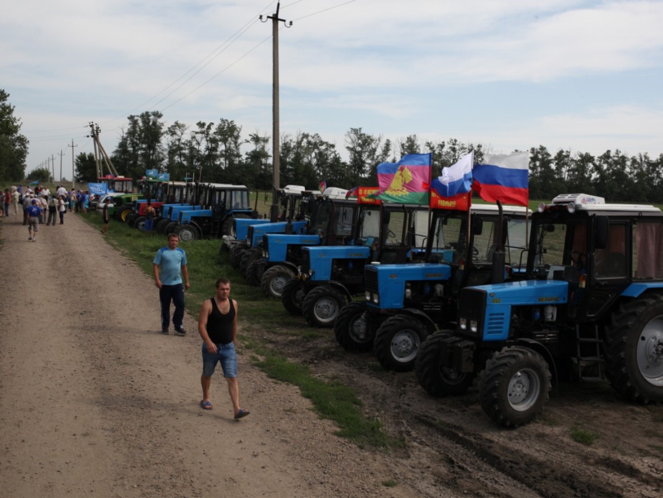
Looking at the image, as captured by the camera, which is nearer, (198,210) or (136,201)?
(198,210)

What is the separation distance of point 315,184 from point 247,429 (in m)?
44.4

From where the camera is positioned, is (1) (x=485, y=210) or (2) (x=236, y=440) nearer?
(2) (x=236, y=440)

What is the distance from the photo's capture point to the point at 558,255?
8.27 metres

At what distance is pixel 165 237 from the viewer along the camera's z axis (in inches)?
1100

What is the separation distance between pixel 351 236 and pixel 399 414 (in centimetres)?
731

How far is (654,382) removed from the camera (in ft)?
26.3

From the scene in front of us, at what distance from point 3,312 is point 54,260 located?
25.2 feet

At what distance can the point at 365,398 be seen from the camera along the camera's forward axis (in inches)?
325

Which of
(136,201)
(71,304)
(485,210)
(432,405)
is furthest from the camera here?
(136,201)

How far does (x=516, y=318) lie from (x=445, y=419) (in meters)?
1.43

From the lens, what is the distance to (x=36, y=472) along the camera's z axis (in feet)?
19.0

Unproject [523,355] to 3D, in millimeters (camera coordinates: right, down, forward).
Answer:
(1935, 1074, 7170)

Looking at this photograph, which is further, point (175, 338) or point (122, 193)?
point (122, 193)

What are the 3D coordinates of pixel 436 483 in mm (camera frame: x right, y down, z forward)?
(872, 1943, 5892)

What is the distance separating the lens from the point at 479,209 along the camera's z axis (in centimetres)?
1015

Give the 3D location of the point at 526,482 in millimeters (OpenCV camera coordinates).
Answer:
(1635, 1956, 5944)

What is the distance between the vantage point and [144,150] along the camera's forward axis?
76.6 meters

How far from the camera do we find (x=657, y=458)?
21.3ft

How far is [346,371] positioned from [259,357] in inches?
55.7

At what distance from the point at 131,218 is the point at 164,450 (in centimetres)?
2840

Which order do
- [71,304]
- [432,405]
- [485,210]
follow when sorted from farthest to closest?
[71,304], [485,210], [432,405]

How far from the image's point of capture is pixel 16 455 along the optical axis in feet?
20.1
